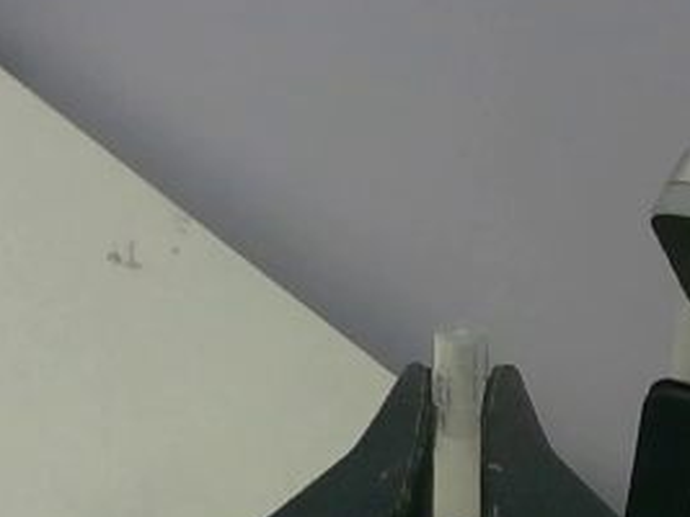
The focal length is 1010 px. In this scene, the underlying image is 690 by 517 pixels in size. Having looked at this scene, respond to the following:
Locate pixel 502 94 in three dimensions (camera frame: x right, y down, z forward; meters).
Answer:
(0.117, -0.121, 0.740)

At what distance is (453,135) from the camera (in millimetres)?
766

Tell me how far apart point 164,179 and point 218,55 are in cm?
12.2

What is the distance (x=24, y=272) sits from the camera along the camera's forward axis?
2.284 feet

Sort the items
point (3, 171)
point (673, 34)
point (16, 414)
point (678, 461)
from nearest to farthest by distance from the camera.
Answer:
point (678, 461), point (16, 414), point (673, 34), point (3, 171)

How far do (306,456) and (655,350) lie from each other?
0.897 feet

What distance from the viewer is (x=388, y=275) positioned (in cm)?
82.3

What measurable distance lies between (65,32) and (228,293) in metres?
0.29

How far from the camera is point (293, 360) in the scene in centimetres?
75.1

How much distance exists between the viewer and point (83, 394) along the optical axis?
2.079 ft

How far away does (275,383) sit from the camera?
28.52 inches

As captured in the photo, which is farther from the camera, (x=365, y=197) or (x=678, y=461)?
(x=365, y=197)

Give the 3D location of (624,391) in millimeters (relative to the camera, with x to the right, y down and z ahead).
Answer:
(217, 104, 761)

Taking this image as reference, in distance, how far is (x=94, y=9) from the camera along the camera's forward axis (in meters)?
0.88

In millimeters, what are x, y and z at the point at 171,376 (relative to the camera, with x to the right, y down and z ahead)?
(-110, 77, 681)

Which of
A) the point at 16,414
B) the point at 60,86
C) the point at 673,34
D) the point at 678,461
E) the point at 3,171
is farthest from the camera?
the point at 60,86

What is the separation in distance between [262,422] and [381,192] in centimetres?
21.9

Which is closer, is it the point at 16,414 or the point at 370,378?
the point at 16,414

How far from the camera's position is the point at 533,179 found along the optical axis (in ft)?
2.45

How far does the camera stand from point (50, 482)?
1.875 ft

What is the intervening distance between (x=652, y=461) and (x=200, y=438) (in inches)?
17.64

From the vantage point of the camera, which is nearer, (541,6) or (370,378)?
(541,6)

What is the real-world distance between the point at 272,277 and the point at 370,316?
9.2 centimetres
